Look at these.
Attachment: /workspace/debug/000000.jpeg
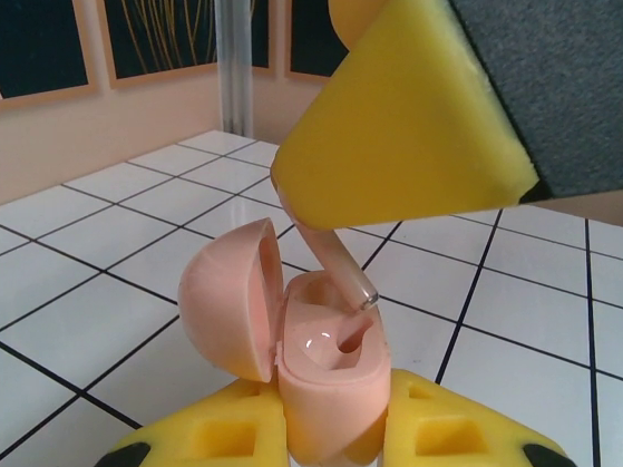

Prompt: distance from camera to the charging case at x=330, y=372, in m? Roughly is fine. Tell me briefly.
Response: 0.07 m.

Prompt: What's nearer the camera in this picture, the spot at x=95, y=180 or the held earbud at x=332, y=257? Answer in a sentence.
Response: The held earbud at x=332, y=257 is closest.

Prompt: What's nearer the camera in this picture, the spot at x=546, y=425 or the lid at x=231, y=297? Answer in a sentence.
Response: It looks like the lid at x=231, y=297 is nearer.

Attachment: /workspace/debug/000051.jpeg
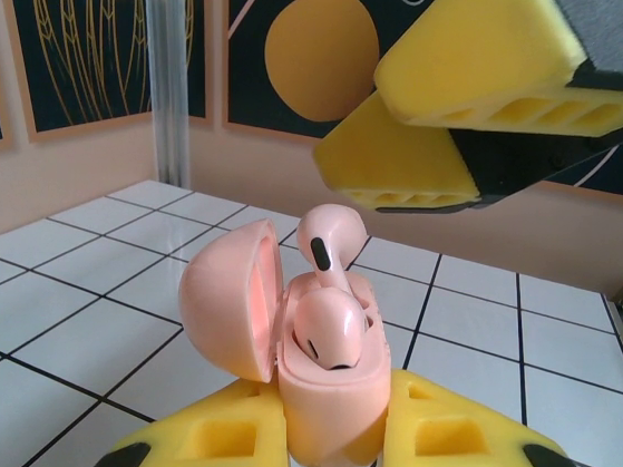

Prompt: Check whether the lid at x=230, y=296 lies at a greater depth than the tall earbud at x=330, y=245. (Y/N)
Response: N.

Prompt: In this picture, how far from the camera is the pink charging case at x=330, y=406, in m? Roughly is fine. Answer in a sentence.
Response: It's 0.07 m away.

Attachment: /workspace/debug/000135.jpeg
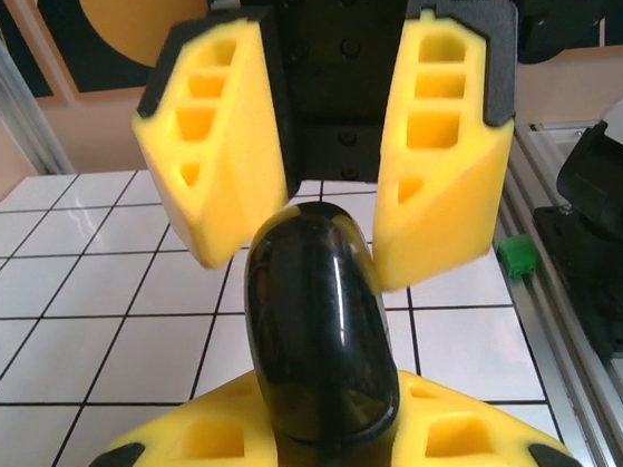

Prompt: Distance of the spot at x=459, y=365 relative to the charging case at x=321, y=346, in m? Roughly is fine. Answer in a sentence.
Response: It's about 0.36 m.

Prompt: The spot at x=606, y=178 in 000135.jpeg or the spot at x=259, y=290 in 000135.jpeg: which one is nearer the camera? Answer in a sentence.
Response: The spot at x=259, y=290 in 000135.jpeg is nearer.

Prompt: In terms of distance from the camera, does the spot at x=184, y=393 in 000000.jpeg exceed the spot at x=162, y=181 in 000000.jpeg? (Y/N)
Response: N.

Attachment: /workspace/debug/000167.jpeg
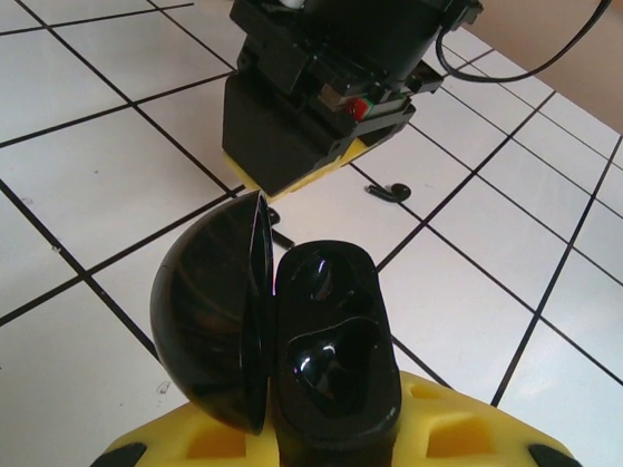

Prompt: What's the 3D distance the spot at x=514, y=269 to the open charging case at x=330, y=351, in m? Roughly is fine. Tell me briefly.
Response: About 0.29 m, straight-line.

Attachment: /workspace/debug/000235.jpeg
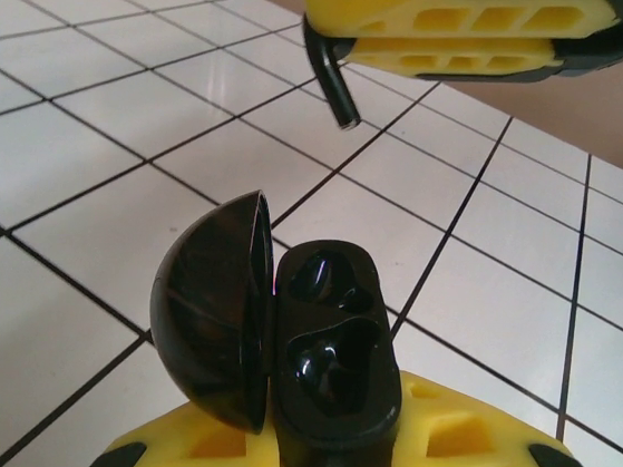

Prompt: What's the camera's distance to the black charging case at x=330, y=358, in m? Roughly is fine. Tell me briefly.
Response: About 0.07 m from the camera.

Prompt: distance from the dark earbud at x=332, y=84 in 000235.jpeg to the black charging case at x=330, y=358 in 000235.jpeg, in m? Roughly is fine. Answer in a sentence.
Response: I'd say 0.06 m.

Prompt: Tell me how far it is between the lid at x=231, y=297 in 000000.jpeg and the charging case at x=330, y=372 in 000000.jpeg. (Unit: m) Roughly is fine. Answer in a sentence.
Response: It's about 0.02 m.

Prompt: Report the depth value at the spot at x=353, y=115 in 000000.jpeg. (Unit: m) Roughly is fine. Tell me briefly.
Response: Estimated at 0.07 m.

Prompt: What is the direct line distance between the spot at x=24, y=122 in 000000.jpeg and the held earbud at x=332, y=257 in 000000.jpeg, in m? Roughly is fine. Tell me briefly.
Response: Somewhere around 0.54 m.

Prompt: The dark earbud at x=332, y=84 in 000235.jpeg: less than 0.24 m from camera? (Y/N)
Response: Y.

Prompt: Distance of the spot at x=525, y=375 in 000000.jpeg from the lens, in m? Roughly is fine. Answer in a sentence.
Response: It's about 0.31 m away.

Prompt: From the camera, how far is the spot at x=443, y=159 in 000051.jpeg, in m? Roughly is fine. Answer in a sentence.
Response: The spot at x=443, y=159 in 000051.jpeg sits about 0.15 m away.

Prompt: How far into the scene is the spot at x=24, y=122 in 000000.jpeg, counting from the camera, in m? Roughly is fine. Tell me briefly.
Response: Somewhere near 0.50 m.

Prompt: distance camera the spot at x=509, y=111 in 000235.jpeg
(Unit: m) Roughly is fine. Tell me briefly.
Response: About 0.59 m.

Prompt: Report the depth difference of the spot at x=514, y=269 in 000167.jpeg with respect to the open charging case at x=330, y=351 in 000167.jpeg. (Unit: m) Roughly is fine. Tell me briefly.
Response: 0.25 m more distance.

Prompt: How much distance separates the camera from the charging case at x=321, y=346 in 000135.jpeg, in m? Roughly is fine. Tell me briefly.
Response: Somewhere near 0.06 m.

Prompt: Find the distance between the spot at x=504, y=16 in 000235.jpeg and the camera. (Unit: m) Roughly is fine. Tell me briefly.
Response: About 0.09 m.

